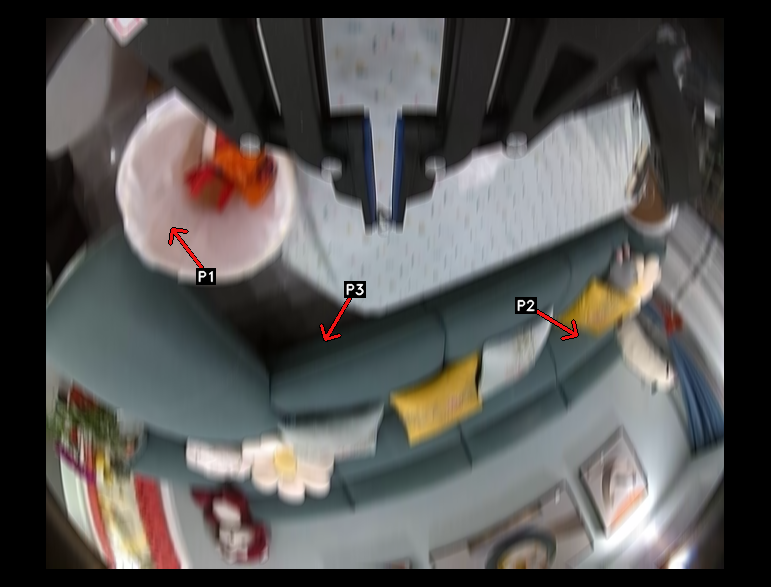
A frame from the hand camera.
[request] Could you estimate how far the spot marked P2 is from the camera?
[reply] I'd say 133.6 cm.
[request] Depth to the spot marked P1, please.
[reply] Depth: 30.7 cm.
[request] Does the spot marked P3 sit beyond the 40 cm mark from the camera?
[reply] Yep
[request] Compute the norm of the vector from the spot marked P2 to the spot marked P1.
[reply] Straight line: 193.0 cm.
